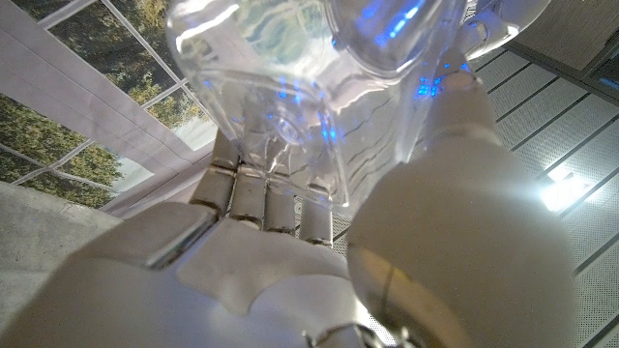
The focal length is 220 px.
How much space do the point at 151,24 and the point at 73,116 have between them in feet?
0.909

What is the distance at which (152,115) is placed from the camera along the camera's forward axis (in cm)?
58.9

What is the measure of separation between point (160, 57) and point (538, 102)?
203.8 cm

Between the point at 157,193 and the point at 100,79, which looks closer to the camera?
the point at 100,79

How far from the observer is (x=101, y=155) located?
1.963 feet

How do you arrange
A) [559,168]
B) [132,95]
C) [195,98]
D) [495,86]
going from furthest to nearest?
[495,86]
[559,168]
[195,98]
[132,95]

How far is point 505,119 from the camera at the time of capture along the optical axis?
1391 millimetres

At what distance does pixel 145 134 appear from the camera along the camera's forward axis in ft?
2.020

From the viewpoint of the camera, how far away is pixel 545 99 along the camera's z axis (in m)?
1.406

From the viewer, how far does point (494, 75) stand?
5.084 ft

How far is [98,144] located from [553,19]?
8.102 feet

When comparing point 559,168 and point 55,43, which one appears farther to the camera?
point 559,168

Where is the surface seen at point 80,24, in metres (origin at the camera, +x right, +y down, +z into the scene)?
(-0.442, -0.276, 0.412)

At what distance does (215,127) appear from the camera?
70.7 cm

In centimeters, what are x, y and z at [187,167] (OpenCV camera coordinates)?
(-44.7, -4.6, 76.6)

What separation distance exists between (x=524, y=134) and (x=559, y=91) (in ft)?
1.418

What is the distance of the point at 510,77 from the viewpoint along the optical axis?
1.523 meters

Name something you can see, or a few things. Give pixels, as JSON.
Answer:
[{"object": "jar", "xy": [289, 97]}]
